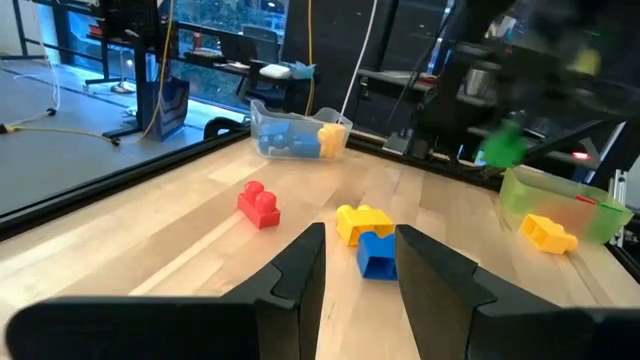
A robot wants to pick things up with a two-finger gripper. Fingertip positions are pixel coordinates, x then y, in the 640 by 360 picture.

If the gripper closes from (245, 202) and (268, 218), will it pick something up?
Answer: No

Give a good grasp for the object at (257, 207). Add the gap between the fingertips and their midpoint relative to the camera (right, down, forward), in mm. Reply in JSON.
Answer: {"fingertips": [[249, 224], [283, 213]], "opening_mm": 54, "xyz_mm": [-73, 46, 420]}

